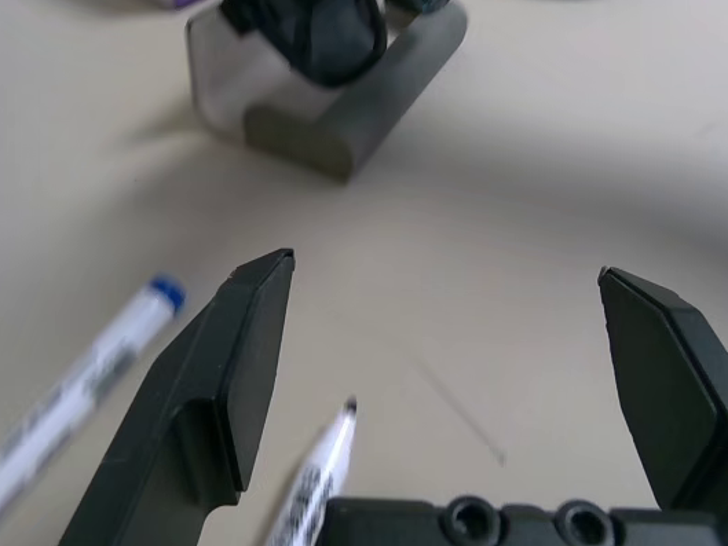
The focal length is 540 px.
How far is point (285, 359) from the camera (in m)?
0.20
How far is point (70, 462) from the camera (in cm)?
17.0
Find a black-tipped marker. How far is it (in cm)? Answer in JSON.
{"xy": [311, 487], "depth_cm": 16.2}
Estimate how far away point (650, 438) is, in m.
0.10
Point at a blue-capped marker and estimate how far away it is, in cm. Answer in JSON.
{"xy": [63, 399], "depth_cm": 16.3}
